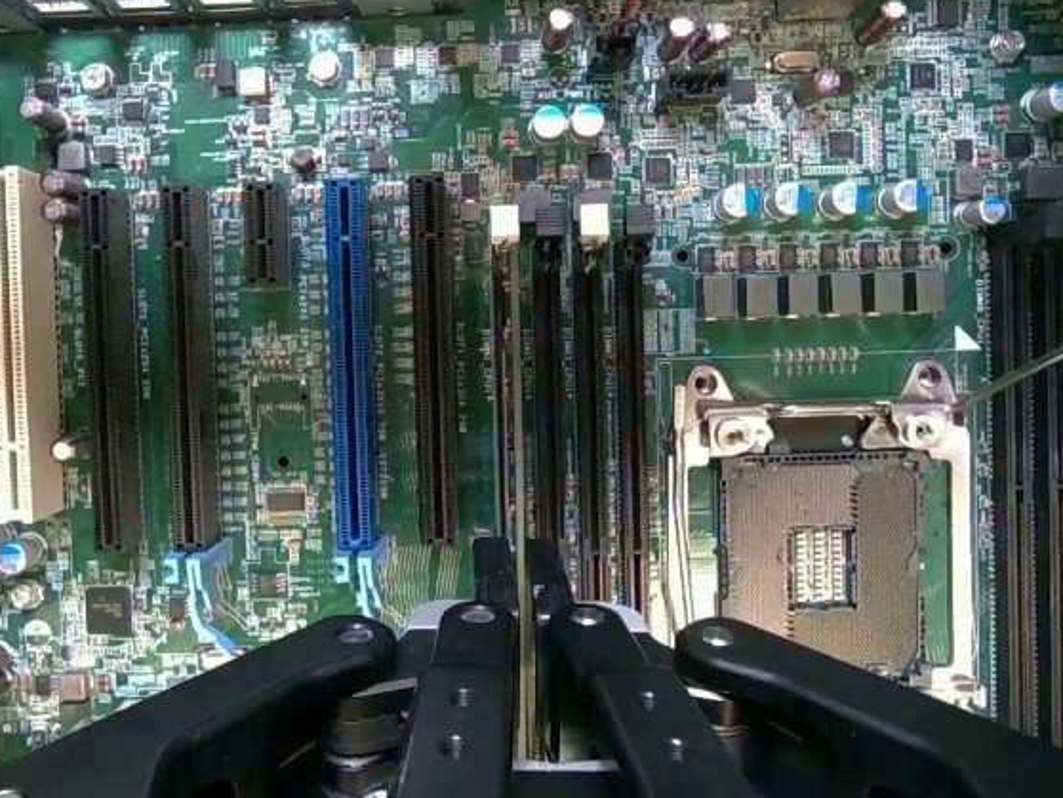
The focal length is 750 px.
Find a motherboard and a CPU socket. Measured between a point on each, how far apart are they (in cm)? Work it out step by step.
Motherboard: pixel (290, 438), depth ~ 19.2 cm
CPU socket: pixel (822, 532), depth ~ 18.7 cm
Offset across the image ~ 13.6 cm
Depth offset = 19.2 - 18.7 = 0.5 cm
Total distance = sqrt(offset across the image**2 + depth offset**2) = sqrt(13.6**2 + 0.5**2) = 13.6 cm
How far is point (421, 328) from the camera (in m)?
0.186
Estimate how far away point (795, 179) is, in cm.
18.8
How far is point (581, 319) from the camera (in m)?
0.186
